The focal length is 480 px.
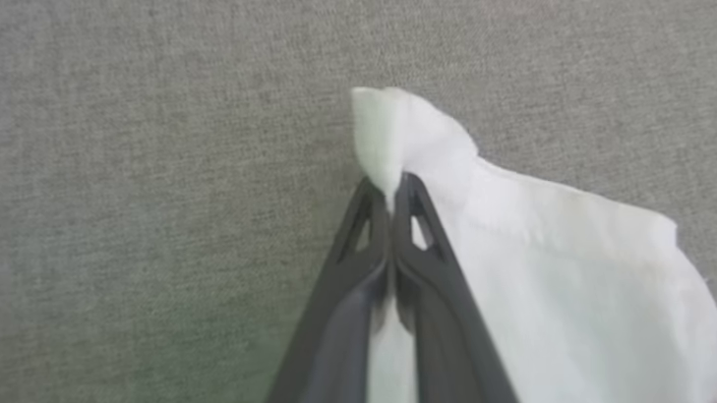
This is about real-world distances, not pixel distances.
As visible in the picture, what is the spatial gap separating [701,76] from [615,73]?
34mm

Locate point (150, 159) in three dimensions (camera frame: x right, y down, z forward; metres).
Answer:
(-0.054, -0.011, 0.124)

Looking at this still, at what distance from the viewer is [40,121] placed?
0.122 metres

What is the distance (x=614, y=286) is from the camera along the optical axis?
13.9 centimetres

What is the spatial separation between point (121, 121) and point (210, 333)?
0.059m

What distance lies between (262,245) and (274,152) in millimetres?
25

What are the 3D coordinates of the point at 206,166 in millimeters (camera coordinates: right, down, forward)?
(-40, -10, 126)

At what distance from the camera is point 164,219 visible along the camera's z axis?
0.403 ft

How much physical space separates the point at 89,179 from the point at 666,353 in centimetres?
16.6

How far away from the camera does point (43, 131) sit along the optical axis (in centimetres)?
12.2

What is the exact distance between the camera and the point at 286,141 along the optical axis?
12.9 centimetres

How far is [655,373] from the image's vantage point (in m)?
0.139

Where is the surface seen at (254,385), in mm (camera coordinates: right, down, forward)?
(-26, 45, 122)

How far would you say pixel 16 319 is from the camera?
116 millimetres

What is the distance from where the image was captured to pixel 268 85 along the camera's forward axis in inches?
5.15

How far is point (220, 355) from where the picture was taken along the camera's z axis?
122 millimetres

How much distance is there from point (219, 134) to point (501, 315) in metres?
0.092

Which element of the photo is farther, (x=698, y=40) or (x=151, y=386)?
(x=698, y=40)

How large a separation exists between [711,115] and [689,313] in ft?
0.213
